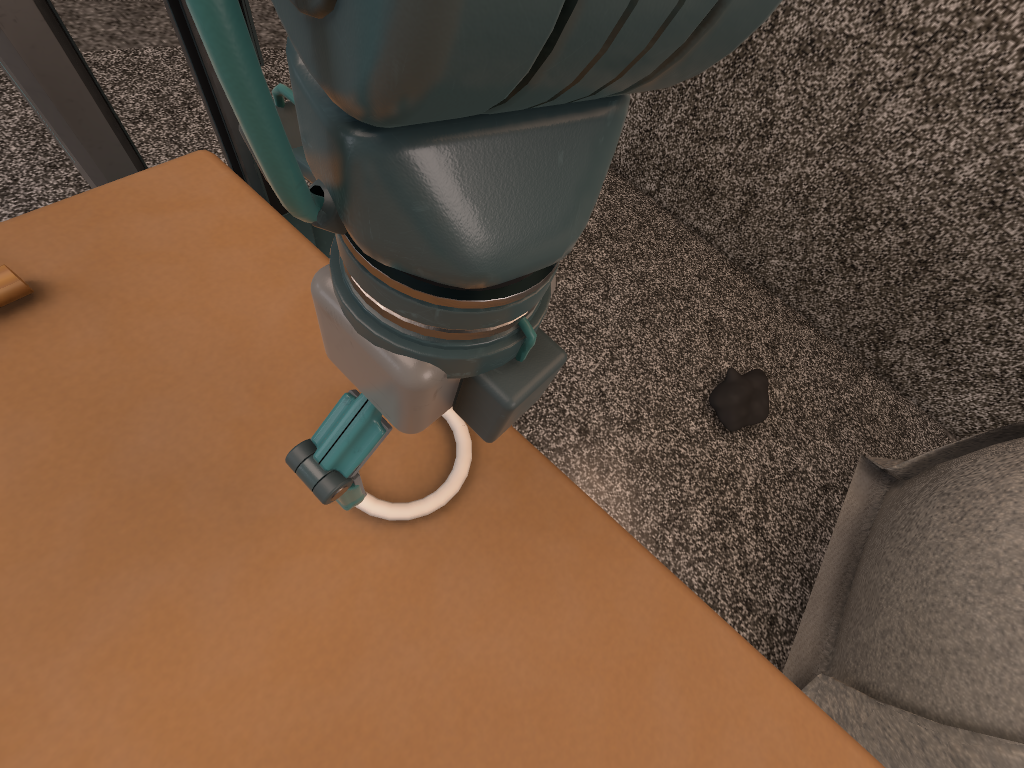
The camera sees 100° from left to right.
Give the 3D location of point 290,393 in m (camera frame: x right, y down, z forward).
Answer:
(-0.165, 0.007, 0.320)

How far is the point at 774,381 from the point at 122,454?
171.1 centimetres

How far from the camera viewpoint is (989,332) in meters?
1.36

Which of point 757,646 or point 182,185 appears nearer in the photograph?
point 182,185

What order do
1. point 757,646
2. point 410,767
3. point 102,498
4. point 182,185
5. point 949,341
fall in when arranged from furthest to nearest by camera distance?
point 949,341 > point 757,646 > point 182,185 > point 102,498 > point 410,767

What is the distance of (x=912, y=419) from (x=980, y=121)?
3.246ft

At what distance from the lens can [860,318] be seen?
157.2 cm

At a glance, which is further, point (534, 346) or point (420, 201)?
point (534, 346)

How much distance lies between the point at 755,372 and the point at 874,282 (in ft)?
1.74

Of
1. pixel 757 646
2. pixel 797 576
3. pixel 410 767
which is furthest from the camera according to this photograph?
pixel 797 576

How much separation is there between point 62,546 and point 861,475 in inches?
73.10

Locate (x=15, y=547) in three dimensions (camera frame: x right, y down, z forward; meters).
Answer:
(-0.285, 0.094, 0.245)

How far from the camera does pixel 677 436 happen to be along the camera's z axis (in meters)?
1.32

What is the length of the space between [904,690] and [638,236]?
1.47 m

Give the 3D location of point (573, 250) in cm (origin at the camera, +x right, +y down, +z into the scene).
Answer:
(22.4, -48.6, 156.1)

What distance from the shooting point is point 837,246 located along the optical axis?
4.848ft

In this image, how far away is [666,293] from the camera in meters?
1.58

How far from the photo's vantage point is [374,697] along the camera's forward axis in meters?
0.25

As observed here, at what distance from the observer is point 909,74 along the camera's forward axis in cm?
113.0

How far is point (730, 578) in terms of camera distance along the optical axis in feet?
3.81

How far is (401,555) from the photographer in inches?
11.44

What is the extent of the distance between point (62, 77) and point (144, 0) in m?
1.62

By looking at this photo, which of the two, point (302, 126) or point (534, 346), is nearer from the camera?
point (302, 126)
